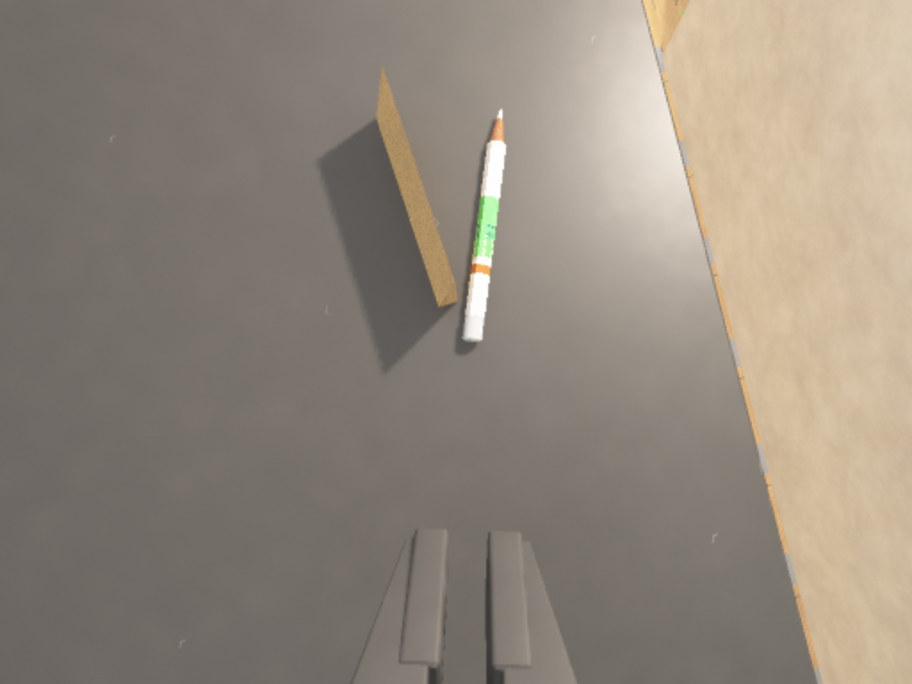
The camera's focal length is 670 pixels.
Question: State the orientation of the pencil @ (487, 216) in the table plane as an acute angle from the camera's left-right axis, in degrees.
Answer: 83

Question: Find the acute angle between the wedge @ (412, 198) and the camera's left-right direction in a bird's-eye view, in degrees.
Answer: 72

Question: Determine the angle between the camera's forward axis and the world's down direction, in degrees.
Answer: 8

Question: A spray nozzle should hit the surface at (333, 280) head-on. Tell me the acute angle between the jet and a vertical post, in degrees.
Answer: 0

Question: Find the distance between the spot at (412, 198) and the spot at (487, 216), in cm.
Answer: 4

